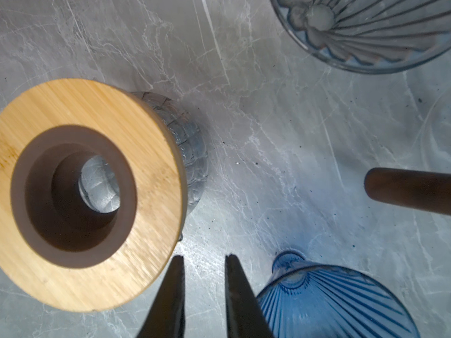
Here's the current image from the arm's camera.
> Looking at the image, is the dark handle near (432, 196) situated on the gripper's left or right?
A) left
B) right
B)
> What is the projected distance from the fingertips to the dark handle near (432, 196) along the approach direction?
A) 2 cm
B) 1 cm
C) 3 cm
C)
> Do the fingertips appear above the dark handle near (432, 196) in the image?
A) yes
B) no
B)
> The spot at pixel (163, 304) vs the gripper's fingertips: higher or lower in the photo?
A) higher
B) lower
B)
